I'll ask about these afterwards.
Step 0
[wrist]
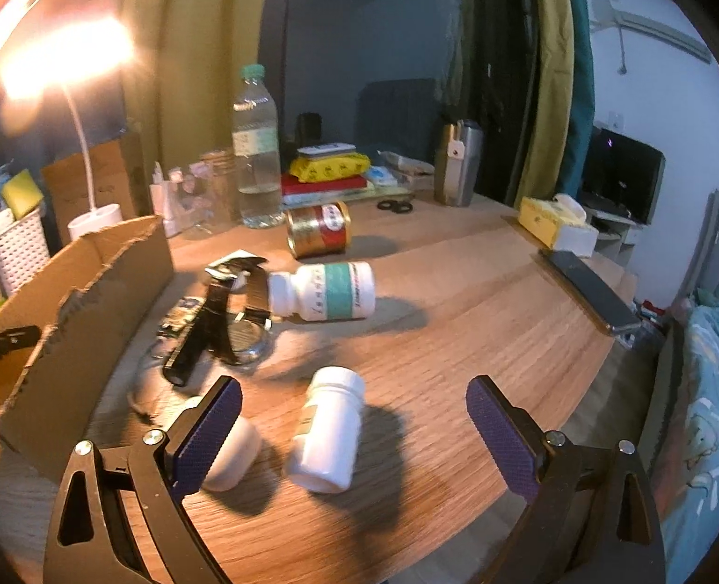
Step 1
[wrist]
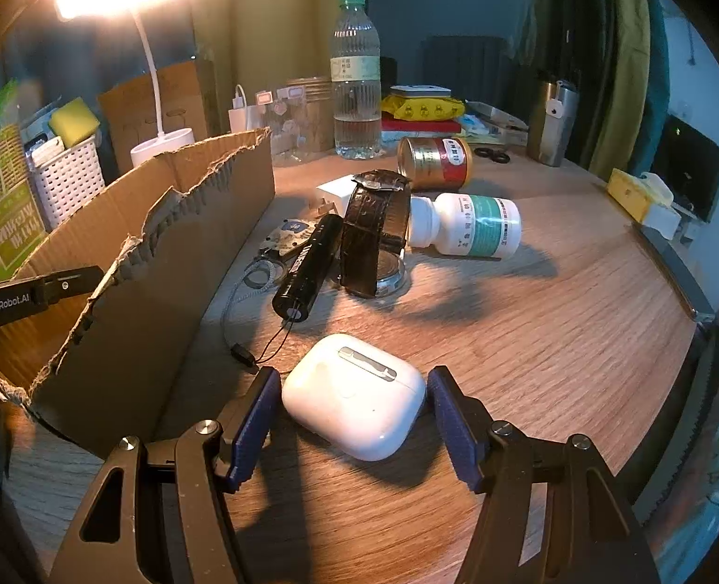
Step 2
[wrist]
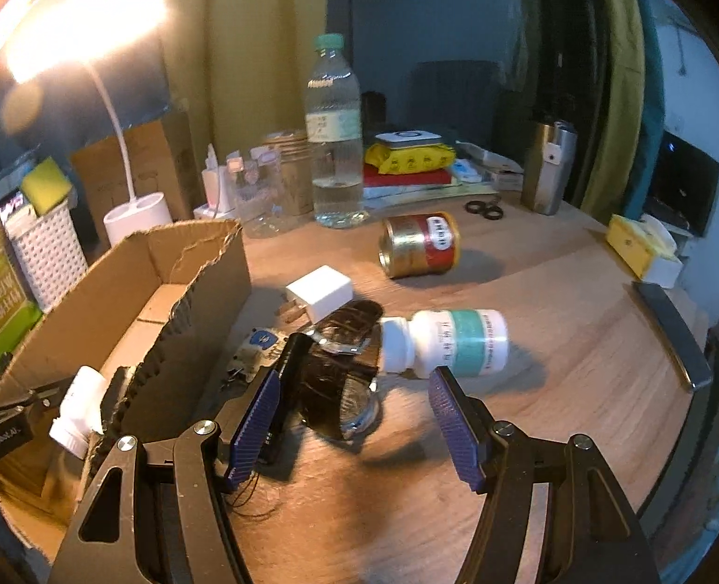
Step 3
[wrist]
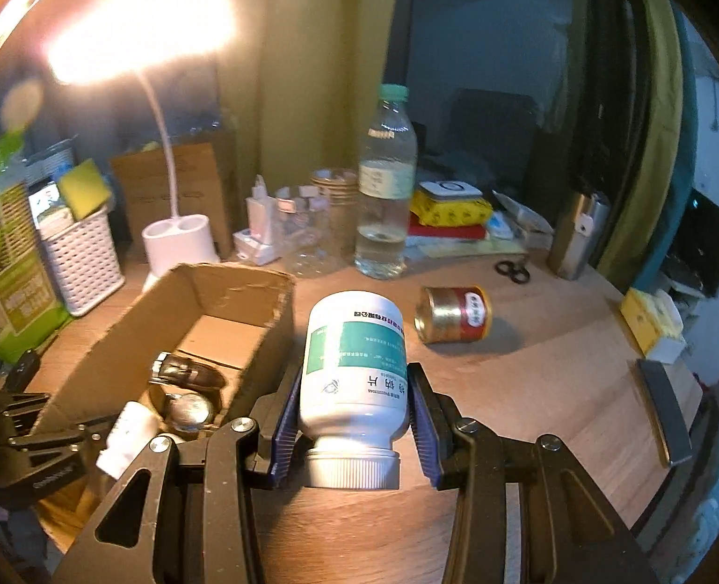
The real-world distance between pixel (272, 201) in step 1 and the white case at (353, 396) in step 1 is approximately 9 inches.
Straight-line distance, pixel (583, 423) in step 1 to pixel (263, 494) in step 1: 6 inches.
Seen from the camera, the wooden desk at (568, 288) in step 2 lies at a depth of 10 inches.
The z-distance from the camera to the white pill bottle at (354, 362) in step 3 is 4 inches.
